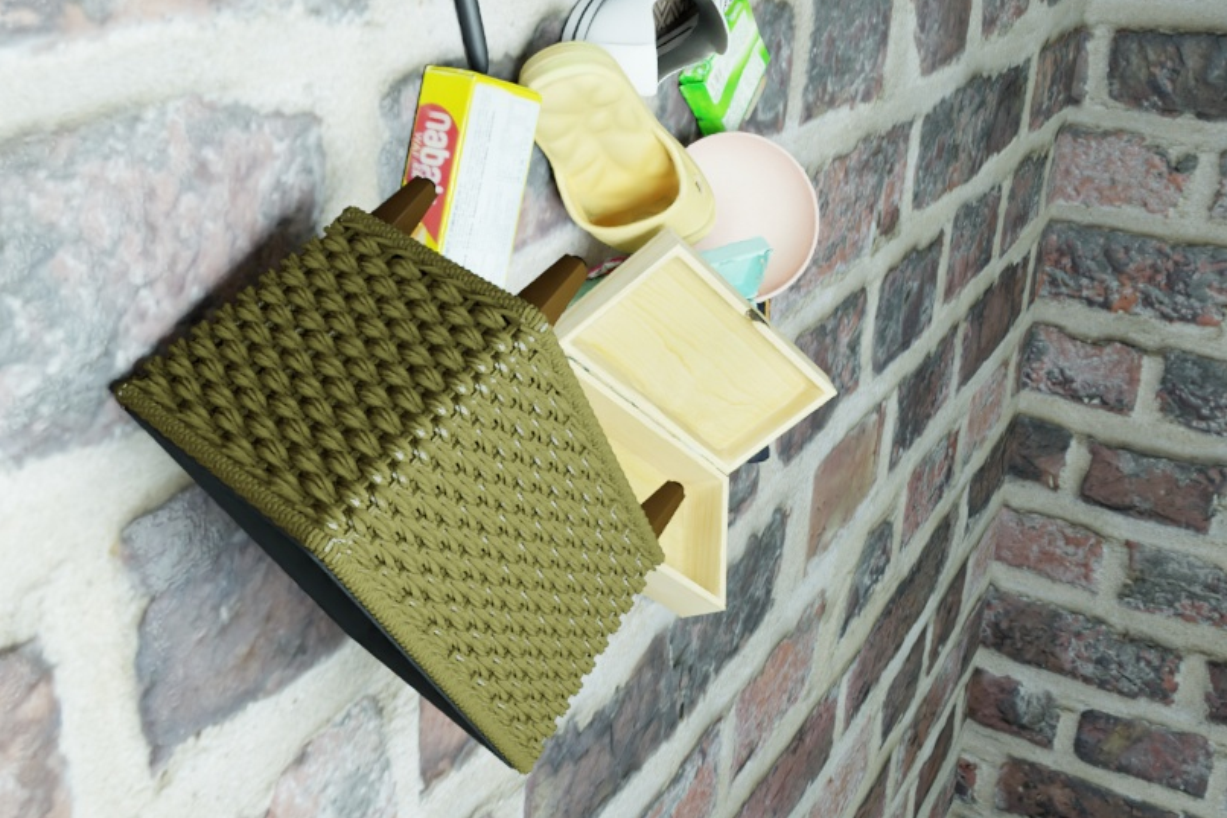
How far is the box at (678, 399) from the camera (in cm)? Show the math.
Edge pixels: (663, 231), (700, 615)
Real size ≈ 30.7 cm
Size in pixels = sqrt((700 - 663)^2 + (615 - 231)^2) = 386 px
Focal length ≈ 1400 px
Depth = focal length * real size / size in pixels = 1400 * 30.7 / 386 = 111.3 cm
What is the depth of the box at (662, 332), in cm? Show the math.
Edge pixels: (612, 272), (771, 415)
Real size ≈ 17.6 cm
Size in pixels = sqrt((771 - 612)^2 + (415 - 272)^2) = 214 px
Depth = focal length * real size / size in pixels = 1400 * 17.6 / 214 = 115.1 cm
